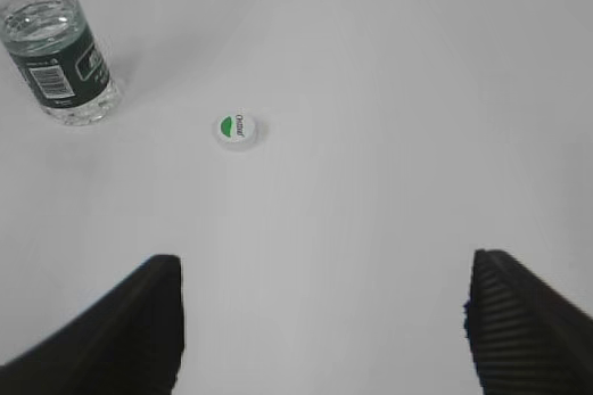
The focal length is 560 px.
For alignment with the bottle, would you move the gripper left or right?
Left
For alignment with the white cap at pixel (235,130), would you move the gripper left or right?
Left
From the hand camera, give the bottle's vertical offset from the gripper centerline.
Up 0.023 m
Project the fingertip-to-bottle vector onto the approach axis: how long is it?
0.279 m
Would the white cap at pixel (235,130) remain out ahead of the end effector after it moves 0.4 m forward? Return a boolean.
False
